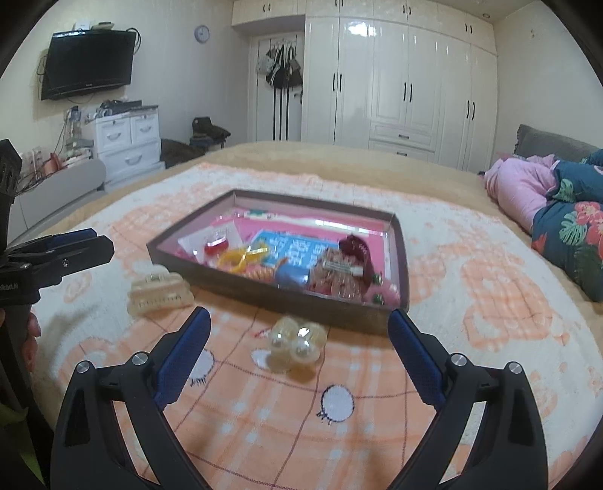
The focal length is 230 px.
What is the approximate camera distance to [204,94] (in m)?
2.03

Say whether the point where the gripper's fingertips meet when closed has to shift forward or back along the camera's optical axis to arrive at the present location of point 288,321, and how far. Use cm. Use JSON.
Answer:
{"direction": "forward", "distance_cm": 5.3}

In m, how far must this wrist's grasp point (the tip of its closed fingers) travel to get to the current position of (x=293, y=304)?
0.08

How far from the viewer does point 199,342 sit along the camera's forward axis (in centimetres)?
9.4

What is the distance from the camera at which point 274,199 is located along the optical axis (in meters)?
0.41

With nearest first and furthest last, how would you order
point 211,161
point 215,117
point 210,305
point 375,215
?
point 210,305, point 375,215, point 211,161, point 215,117

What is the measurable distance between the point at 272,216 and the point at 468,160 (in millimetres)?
2766

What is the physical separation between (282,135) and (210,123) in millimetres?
1225

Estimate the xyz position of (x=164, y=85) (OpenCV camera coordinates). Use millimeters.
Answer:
(-1240, -1497, 1455)

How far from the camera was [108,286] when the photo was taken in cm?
21.6

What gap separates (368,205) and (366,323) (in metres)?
0.32

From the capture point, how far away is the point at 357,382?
0.16 metres

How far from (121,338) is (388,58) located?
2930mm

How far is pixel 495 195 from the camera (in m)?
0.70

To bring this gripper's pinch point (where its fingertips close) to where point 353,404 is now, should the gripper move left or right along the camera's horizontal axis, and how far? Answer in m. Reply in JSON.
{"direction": "right", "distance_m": 0.039}

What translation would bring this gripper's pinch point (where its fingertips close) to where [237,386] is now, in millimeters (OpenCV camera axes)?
(-47, 67, 18)

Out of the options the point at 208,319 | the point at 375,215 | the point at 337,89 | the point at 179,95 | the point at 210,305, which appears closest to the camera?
the point at 208,319

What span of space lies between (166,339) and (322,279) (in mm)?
181

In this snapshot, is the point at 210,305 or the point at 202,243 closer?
the point at 210,305

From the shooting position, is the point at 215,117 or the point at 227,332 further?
the point at 215,117

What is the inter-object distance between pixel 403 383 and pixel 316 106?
2.75 metres

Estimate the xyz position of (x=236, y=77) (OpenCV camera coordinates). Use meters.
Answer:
(-0.858, -2.339, 2.451)

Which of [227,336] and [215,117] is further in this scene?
[215,117]

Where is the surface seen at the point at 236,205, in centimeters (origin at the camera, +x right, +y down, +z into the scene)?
(-12.2, -8.4, 43.4)

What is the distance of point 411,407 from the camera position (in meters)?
0.13

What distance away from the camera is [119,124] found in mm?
964

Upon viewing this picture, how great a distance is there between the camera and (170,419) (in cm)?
11.1
